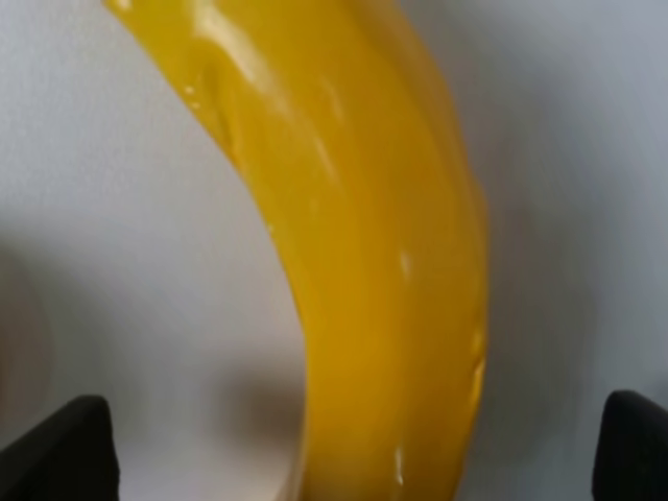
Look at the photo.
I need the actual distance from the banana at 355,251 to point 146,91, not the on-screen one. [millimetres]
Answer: I'd say 53mm.
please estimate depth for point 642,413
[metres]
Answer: Depth: 0.105m.
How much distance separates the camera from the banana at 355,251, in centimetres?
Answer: Its depth is about 9.1cm.
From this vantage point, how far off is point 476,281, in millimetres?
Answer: Roughly 94mm.
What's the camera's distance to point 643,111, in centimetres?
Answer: Roughly 11.1cm.
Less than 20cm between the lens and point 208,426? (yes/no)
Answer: Yes
